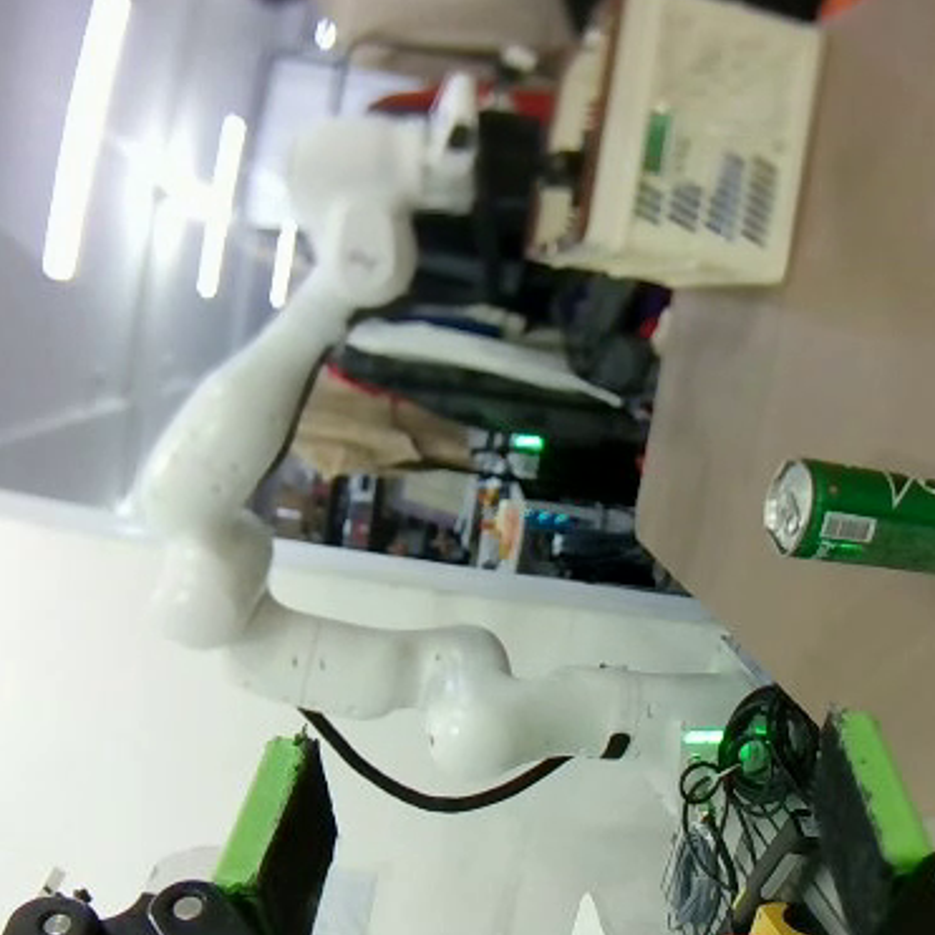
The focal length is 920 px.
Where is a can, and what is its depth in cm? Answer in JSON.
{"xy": [827, 512], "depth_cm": 43.1}
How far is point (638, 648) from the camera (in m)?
1.921
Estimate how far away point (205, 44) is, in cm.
358.5
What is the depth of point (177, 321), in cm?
394.6
